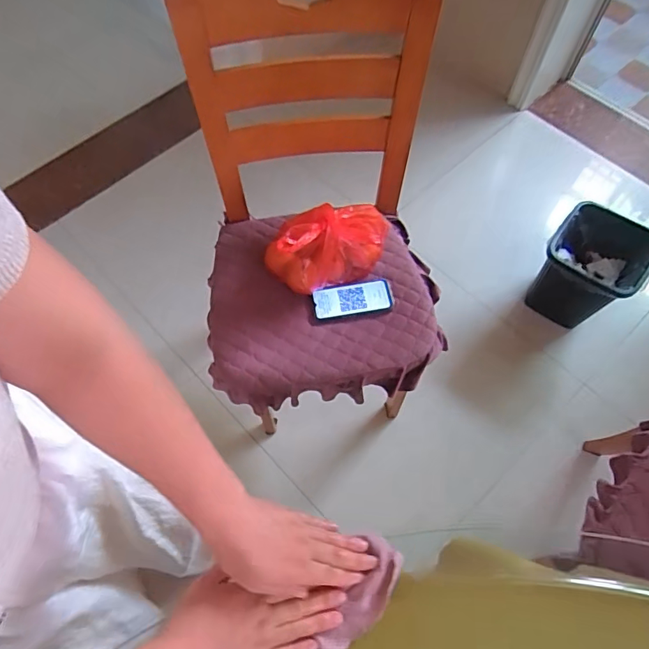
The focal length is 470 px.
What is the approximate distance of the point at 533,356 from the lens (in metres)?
1.451

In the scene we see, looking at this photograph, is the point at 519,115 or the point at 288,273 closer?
the point at 288,273

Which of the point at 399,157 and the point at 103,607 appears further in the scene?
the point at 399,157

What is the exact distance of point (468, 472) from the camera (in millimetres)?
1278

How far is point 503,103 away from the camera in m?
1.831

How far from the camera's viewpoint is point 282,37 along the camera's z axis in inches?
32.98

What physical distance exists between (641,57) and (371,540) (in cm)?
222.6

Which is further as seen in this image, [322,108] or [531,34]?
[531,34]

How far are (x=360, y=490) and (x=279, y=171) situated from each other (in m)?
0.864

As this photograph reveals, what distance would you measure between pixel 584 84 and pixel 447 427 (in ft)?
4.654

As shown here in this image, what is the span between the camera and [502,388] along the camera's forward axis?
149.7 cm

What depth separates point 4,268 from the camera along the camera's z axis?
0.796 feet

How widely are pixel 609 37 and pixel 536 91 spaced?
18.51 inches

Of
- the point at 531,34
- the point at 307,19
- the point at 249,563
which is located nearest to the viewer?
the point at 249,563

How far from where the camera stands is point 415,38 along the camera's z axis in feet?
2.721

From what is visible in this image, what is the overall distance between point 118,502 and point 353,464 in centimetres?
83.7

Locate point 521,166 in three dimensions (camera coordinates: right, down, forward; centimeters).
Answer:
(69.3, -55.2, 172.9)

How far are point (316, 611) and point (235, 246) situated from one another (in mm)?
769

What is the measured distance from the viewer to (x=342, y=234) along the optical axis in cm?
90.7

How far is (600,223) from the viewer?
4.376 ft

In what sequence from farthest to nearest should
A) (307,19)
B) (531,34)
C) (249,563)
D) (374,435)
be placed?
(531,34), (374,435), (307,19), (249,563)

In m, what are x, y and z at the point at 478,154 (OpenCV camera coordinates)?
(0.540, -0.595, 1.726)

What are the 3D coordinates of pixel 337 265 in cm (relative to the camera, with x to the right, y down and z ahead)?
(2.6, -12.1, 99.5)
